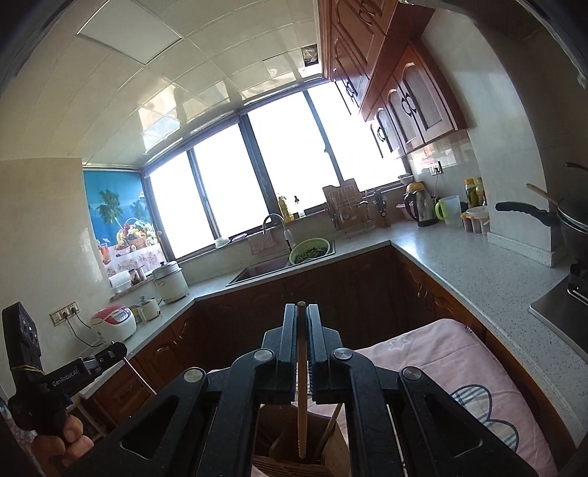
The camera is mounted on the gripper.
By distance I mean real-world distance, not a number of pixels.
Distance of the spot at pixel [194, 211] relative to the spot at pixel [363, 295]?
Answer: The Euclidean distance from the spot at pixel [363, 295] to the spot at pixel [194, 211] measures 5.7 feet.
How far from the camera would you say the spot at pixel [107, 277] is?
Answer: In camera coordinates, the spot at pixel [107, 277] has a depth of 4.3 feet.
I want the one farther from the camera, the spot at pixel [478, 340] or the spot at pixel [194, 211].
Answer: Of the spot at pixel [478, 340] and the spot at pixel [194, 211], the one farther from the camera is the spot at pixel [194, 211].
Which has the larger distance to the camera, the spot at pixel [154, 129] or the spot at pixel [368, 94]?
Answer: Between the spot at pixel [368, 94] and the spot at pixel [154, 129], the one that lies farther from the camera is the spot at pixel [154, 129].
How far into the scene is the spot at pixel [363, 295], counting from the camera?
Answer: Along the camera's viewing axis, the spot at pixel [363, 295] is 4.3 feet out.
